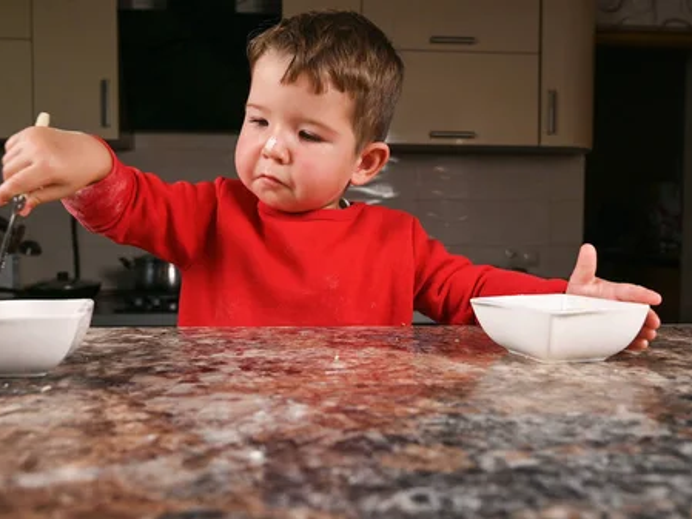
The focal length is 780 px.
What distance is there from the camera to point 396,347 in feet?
2.53

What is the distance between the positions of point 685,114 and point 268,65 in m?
3.38

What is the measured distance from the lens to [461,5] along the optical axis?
294cm

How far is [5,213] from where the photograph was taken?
3034 millimetres

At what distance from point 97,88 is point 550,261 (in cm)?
195

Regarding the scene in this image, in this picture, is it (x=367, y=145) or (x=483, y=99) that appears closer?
(x=367, y=145)

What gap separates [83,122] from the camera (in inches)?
108

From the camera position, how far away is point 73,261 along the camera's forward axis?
304 cm

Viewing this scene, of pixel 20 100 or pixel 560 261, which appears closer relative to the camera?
pixel 20 100

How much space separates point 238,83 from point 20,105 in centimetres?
77

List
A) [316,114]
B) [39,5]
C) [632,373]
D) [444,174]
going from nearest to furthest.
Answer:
1. [632,373]
2. [316,114]
3. [39,5]
4. [444,174]

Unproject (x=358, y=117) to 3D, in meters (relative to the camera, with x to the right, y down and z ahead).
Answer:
(0.02, -0.22, 1.19)

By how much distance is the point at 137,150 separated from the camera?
10.1 feet

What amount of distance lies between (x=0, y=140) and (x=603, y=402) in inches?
107

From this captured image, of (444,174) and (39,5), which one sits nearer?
(39,5)

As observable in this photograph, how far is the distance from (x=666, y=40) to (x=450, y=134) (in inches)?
47.8

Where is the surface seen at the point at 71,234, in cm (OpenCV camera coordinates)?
(-107, -10, 304)

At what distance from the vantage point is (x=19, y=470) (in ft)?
1.22

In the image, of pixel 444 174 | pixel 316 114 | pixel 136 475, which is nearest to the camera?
pixel 136 475

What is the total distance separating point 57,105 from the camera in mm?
2732

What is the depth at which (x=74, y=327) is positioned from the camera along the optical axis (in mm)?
613

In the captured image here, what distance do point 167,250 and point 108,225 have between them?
164 millimetres

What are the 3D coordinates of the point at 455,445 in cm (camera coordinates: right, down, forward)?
(6, 10, 42)
